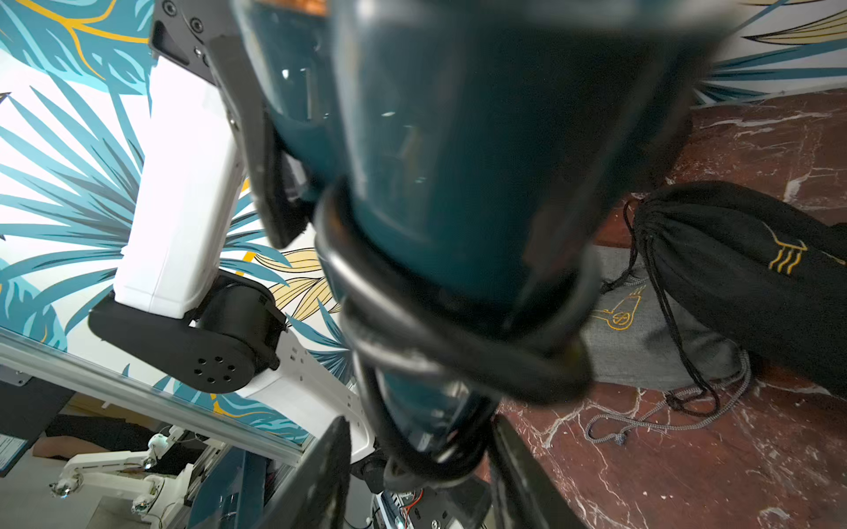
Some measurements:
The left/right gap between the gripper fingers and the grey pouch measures 0.22 m right.
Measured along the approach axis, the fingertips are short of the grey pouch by 0.19 m.
